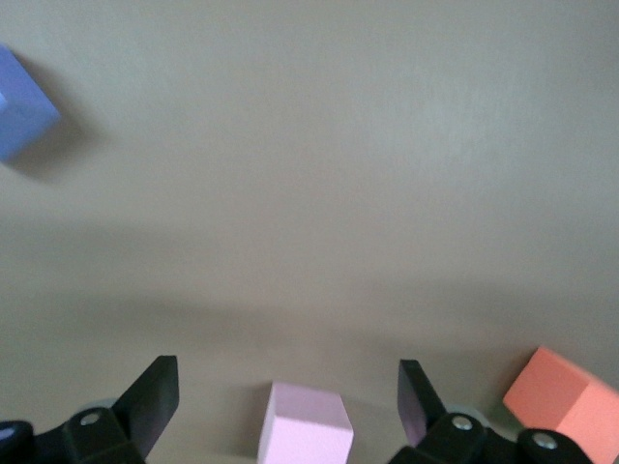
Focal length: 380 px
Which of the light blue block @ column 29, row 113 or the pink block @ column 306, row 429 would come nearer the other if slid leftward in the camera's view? The pink block.
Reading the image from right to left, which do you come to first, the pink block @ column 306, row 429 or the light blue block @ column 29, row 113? The pink block.
